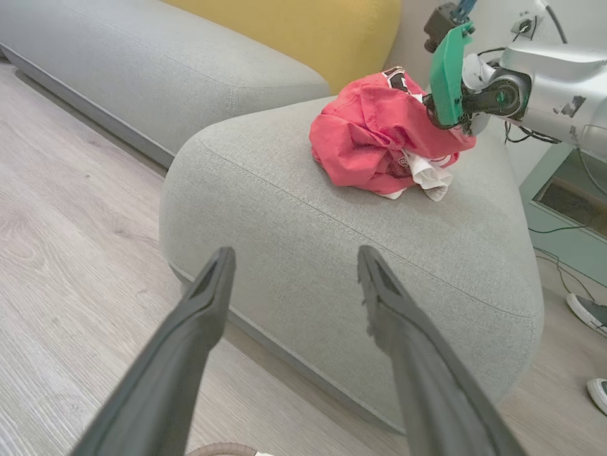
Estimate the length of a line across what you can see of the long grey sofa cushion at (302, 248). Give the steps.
Physical span ≈ 54.1 cm
Endpoints: (161, 215), (543, 306)
Span in the image = √((543 − 161)² + (306 − 215)²) = 393 px
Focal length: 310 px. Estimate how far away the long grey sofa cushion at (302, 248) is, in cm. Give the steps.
Distance = focal length × physical span / span in the image = 310 × 54.1 / 393 = 42.7 cm
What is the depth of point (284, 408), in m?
0.51
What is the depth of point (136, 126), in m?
0.85
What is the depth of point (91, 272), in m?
0.60
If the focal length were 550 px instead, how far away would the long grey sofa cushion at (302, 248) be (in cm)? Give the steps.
Distance = focal length × physical span / span in the image = 550 × 54.1 / 393 = 75.7 cm
